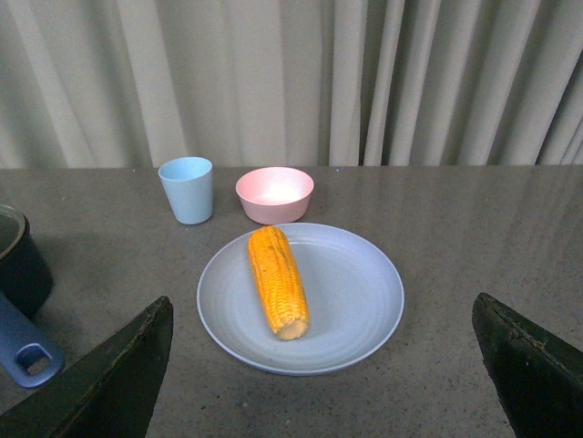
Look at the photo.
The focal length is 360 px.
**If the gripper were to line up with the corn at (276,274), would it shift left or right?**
Left

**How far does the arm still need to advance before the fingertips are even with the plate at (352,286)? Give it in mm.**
252 mm

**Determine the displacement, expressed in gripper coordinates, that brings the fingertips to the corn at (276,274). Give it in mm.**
Left by 25 mm, down by 164 mm, forward by 224 mm

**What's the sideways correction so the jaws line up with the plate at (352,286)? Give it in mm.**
Right by 62 mm

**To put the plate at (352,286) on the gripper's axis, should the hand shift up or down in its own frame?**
Down

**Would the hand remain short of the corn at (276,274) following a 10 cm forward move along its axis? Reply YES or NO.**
YES

